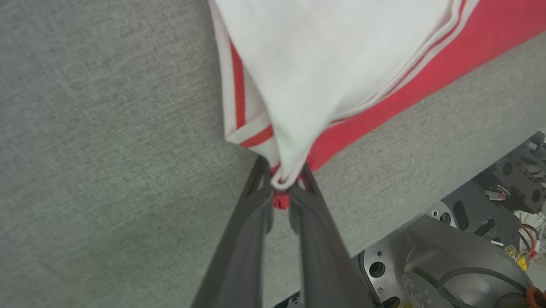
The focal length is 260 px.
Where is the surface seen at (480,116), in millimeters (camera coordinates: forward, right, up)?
(145, 122, 22)

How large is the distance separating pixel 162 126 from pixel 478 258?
1.152 feet

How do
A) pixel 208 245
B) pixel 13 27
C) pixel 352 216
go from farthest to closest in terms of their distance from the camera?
pixel 352 216 → pixel 208 245 → pixel 13 27

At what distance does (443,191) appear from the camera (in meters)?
0.156

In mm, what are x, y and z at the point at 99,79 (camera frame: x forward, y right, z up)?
(87, -62, 27)

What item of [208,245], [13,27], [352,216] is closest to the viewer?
[13,27]

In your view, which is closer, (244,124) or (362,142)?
(244,124)

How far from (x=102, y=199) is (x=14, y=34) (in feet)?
0.210

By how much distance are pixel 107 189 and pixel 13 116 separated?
0.040 metres

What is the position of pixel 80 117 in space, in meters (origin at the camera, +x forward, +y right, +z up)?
(0.088, -0.069, 0.013)

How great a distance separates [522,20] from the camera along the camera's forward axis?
0.411 feet

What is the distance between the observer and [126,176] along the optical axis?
9.7cm

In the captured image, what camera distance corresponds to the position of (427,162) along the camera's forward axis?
0.466 ft

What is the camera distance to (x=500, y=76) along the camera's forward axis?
0.460 ft

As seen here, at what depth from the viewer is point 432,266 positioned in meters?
0.304

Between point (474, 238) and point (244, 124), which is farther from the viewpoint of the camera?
point (474, 238)

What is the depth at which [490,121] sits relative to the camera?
5.88 inches

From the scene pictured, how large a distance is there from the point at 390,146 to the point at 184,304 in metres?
0.127

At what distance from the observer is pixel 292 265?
0.444 feet

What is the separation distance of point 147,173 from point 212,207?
3.0 centimetres

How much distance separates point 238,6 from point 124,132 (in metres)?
0.063

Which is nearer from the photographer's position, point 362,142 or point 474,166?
point 362,142

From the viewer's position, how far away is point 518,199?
16.68 inches
